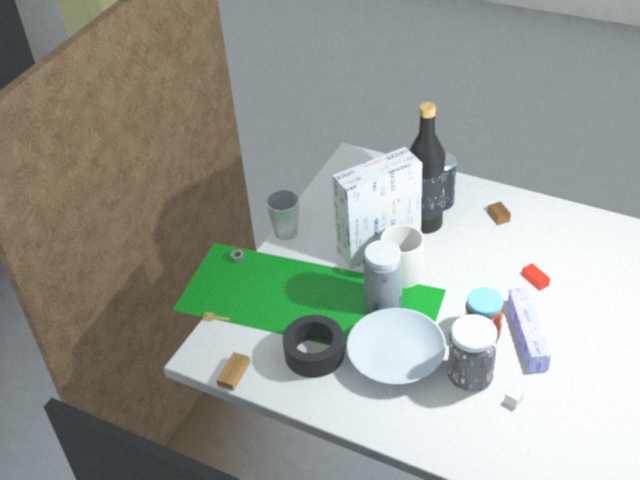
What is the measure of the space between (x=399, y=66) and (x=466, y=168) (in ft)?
2.385

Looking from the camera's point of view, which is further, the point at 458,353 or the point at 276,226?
the point at 276,226

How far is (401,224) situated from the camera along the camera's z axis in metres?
1.854

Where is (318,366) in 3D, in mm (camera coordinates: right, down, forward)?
(-3, 229, 1638)

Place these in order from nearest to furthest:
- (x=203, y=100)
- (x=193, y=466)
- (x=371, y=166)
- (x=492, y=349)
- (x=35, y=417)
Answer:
1. (x=193, y=466)
2. (x=492, y=349)
3. (x=371, y=166)
4. (x=203, y=100)
5. (x=35, y=417)

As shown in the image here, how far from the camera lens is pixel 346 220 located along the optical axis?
5.848 feet

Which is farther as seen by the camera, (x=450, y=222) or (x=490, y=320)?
(x=450, y=222)

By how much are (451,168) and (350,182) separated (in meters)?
0.270

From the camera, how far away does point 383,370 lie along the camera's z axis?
1657 mm

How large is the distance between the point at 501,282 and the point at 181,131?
82.2 cm

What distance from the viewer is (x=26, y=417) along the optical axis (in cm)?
256.0

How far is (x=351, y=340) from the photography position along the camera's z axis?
1.682m

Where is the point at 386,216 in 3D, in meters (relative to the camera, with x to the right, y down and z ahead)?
(0.134, -0.047, 1.816)

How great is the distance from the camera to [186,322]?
238.0 cm

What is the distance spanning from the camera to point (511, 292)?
5.656ft

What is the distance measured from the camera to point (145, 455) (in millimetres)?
1350

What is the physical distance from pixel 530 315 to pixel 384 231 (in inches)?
12.92

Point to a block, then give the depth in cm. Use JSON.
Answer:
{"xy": [499, 213], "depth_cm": 192.2}
